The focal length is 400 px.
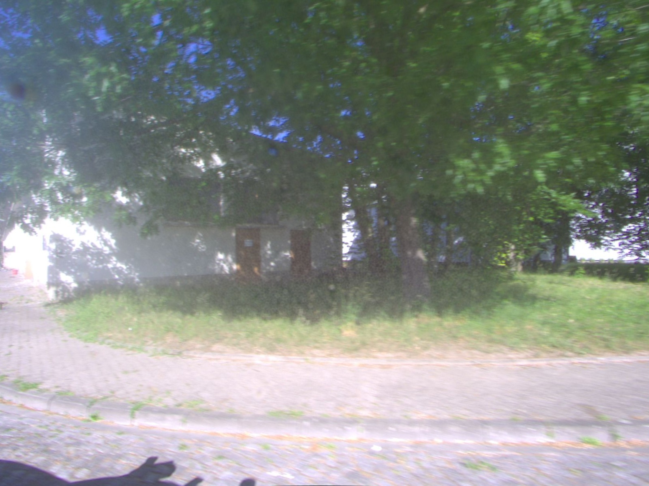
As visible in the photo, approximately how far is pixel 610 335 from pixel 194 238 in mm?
10445

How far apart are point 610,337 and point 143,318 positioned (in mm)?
7167

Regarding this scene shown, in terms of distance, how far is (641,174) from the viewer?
45.8ft

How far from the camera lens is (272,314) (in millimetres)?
7272

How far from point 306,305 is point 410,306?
1.97m

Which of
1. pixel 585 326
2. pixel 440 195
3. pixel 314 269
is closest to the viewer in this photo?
pixel 440 195

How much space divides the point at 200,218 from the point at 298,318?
7.52ft

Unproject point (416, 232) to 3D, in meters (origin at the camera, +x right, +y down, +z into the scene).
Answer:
(1.63, -0.18, 7.09)

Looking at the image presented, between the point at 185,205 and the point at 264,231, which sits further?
the point at 264,231

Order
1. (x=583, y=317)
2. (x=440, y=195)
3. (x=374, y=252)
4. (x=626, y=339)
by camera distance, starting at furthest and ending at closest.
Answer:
(x=374, y=252), (x=583, y=317), (x=626, y=339), (x=440, y=195)

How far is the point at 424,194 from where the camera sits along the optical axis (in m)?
4.68

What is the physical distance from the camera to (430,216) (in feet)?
38.9

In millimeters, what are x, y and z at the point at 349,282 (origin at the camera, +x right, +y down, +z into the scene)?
(730, 1142, 11834)

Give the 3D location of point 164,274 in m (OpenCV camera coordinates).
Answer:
(-4.68, 0.89, 11.57)

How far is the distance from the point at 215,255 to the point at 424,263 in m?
7.57

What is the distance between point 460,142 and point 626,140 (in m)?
3.96

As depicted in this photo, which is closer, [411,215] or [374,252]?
[411,215]

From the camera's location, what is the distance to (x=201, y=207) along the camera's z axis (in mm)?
6291

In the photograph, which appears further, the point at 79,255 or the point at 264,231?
the point at 264,231

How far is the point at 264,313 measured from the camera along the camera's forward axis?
7.21 metres

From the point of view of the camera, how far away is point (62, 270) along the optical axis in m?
9.96

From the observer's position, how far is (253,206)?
19.9 ft

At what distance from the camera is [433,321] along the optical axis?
6335 millimetres
